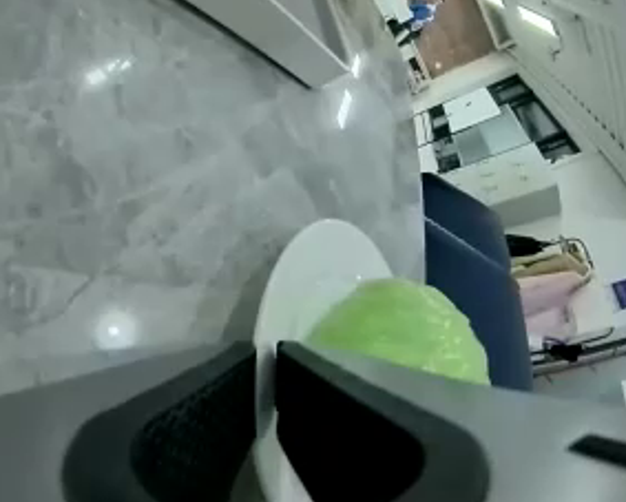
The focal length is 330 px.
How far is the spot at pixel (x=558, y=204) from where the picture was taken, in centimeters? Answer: ~369.6 cm
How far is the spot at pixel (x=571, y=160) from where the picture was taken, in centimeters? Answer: ~415.0 cm
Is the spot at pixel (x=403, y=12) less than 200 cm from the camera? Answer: no
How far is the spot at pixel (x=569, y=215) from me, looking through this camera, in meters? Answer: ~3.696 m
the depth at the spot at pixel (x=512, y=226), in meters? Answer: ~4.036 m
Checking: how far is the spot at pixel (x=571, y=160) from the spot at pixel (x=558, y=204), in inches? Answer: ~42.4 in
